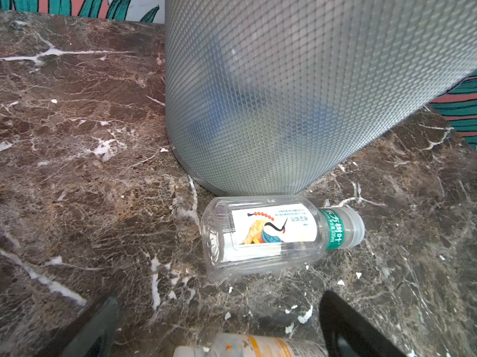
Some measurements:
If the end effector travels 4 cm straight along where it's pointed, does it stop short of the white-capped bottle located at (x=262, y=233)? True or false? True
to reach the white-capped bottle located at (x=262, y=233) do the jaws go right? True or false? True
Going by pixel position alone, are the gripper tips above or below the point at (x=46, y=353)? Above
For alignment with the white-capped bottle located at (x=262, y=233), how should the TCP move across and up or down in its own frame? Right by 3.7 cm and down by 2.3 cm
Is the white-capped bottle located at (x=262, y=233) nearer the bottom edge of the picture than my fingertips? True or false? False
